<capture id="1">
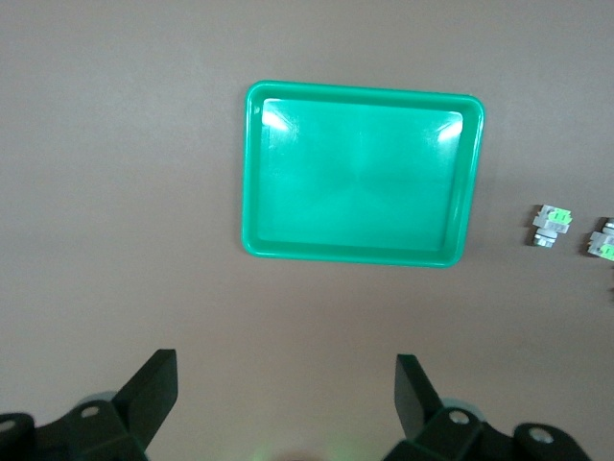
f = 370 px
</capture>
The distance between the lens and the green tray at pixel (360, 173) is 559 mm.
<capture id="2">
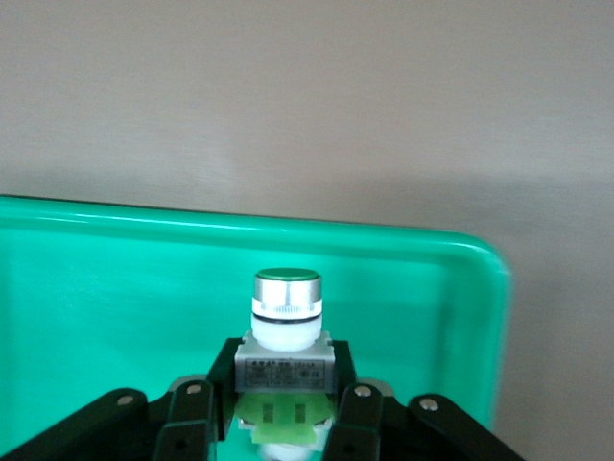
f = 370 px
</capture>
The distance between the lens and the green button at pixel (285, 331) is 135 mm.
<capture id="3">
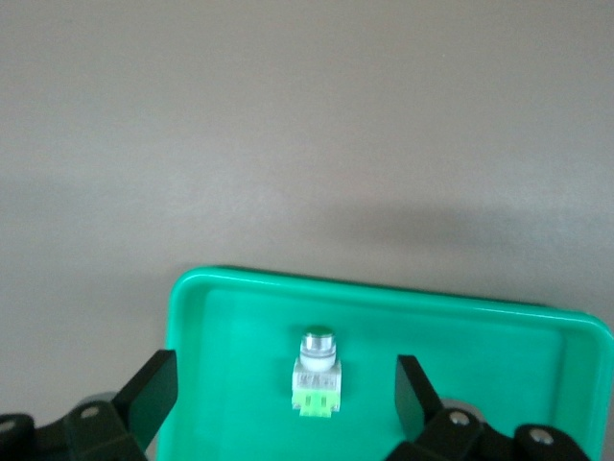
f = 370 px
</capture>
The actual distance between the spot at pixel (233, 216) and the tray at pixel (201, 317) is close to 87 mm.
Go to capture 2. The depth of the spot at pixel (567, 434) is 228 mm.
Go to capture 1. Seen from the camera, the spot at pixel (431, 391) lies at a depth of 120 mm.
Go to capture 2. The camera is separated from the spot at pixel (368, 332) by 223 mm.
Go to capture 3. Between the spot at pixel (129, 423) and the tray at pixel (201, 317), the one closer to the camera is the spot at pixel (129, 423).
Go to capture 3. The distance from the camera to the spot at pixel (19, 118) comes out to 307 mm.
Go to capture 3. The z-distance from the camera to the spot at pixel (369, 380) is 306 mm.
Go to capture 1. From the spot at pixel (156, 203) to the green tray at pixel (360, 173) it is 314 mm.
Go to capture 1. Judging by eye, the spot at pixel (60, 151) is 545 mm from the camera.
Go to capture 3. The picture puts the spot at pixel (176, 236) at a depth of 307 mm.
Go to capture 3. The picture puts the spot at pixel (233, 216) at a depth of 304 mm.
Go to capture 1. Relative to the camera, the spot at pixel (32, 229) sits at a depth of 572 mm.
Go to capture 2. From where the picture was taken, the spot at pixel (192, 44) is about 208 mm away.
